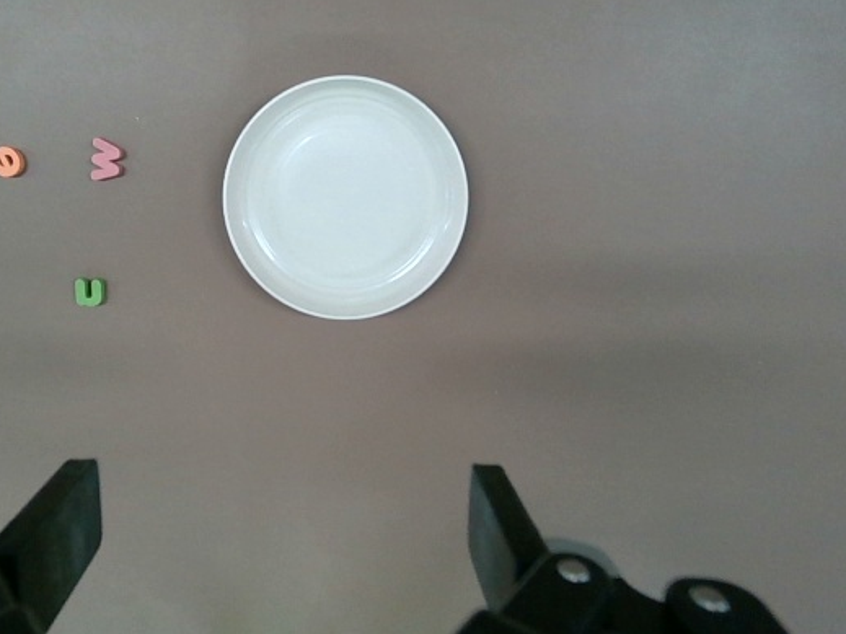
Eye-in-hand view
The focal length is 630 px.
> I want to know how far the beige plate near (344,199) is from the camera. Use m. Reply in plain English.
The estimated depth of the beige plate near (344,199) from the camera is 0.529 m.
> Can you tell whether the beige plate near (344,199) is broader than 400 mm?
no
